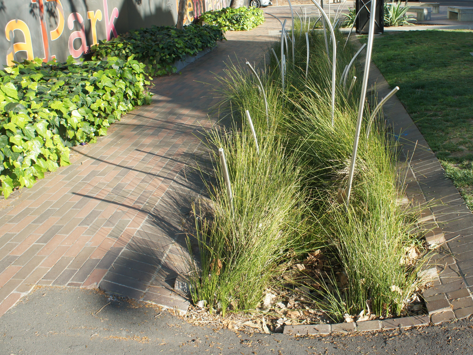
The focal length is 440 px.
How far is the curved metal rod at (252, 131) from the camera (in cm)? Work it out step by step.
Edges: (247, 110), (258, 151)
Real size ≈ 34.7 cm
Size in pixels = √((258 - 247)² + (151 - 110)²) = 42 px
Depth = focal length × real size / size in pixels = 440 × 34.7 / 42 = 363.5 cm
